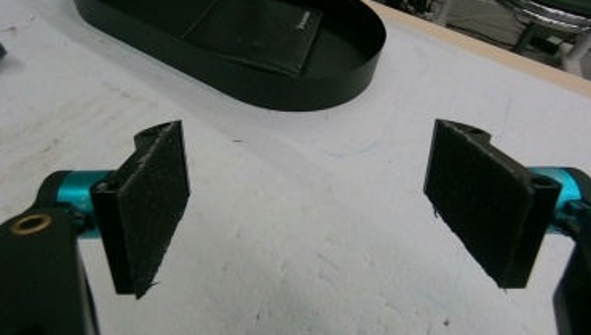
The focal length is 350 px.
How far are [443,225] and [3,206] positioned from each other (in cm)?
23.5

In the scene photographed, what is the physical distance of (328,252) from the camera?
0.179 metres

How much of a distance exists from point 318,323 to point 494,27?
2.067 meters

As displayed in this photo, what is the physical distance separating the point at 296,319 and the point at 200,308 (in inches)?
1.69

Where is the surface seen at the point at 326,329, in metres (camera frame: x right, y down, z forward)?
(0.014, 0.072, 0.155)

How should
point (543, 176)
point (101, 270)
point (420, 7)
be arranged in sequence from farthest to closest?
point (420, 7) → point (101, 270) → point (543, 176)

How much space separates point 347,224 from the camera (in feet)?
0.629

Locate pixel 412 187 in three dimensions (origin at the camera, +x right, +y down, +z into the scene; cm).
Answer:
(7.1, 1.2, 21.4)

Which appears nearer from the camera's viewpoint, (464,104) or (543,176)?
(543,176)

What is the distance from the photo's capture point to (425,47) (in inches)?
12.87

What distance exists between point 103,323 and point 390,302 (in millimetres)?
129

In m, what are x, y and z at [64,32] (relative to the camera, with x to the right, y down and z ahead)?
(-0.192, -0.112, 0.275)

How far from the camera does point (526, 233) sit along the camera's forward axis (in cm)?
7.7

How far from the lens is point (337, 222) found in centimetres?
19.2

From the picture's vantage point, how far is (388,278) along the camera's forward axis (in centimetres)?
17.5

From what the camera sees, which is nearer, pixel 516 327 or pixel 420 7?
pixel 516 327

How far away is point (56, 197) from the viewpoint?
0.079 metres

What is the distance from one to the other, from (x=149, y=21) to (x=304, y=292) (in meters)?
0.268

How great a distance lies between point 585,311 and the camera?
0.067 metres

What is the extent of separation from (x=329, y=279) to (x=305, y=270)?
1.2cm

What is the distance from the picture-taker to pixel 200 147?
0.700ft

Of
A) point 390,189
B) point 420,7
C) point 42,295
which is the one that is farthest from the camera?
point 420,7

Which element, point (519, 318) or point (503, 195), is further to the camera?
point (519, 318)
